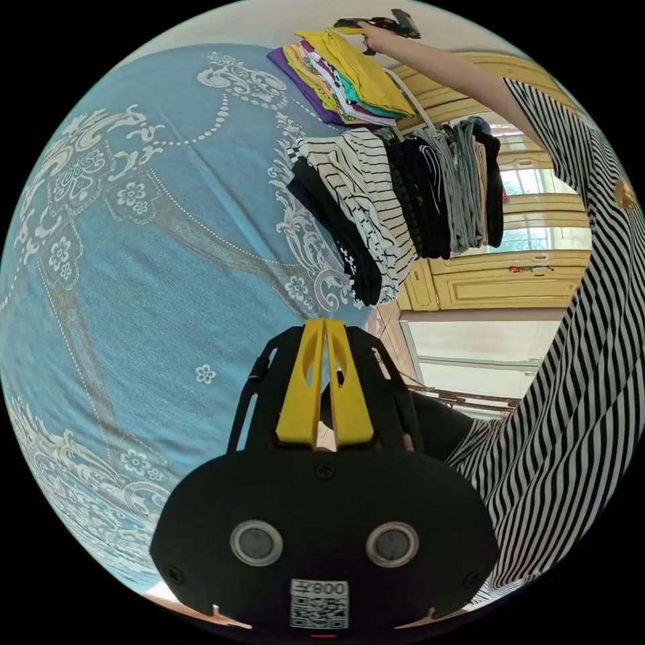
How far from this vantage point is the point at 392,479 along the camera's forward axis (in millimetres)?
44

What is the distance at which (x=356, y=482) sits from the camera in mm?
44

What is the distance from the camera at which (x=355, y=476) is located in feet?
0.150

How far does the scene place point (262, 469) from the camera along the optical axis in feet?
0.153
